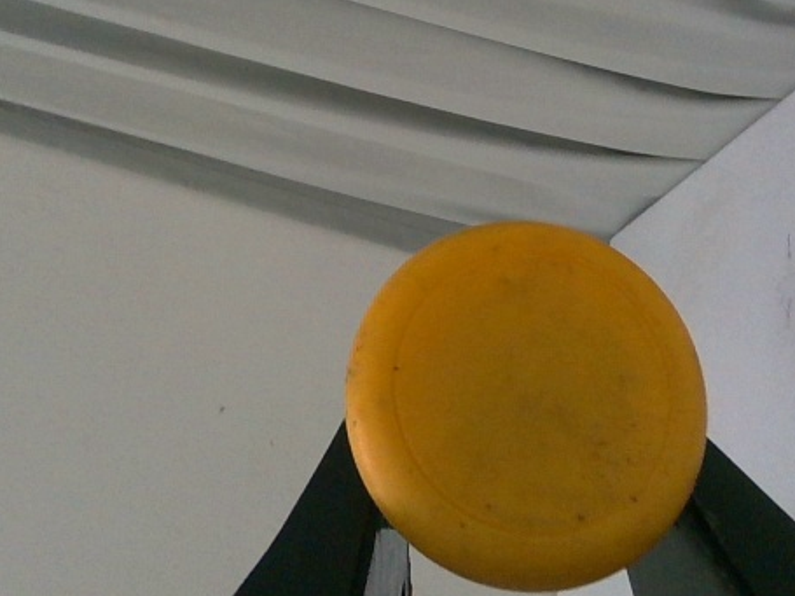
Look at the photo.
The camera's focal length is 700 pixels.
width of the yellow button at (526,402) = 3.6 cm
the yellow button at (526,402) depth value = 6.8 cm
